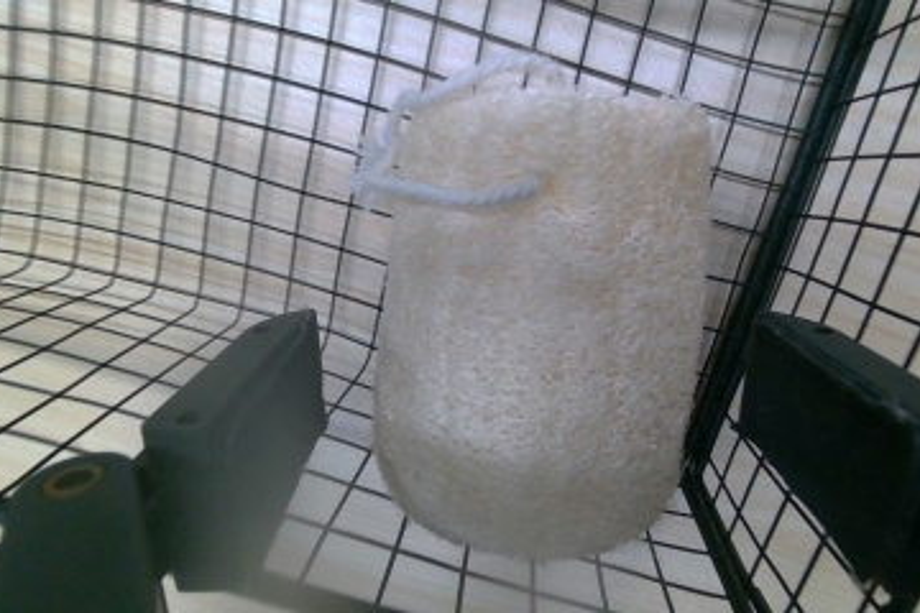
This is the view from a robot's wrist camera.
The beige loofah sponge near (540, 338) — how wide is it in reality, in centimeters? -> Maybe 5 centimeters.
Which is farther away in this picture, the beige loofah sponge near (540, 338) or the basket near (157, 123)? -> The basket is more distant.
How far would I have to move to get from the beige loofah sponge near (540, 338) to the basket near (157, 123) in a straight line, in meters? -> Approximately 0.13 meters.
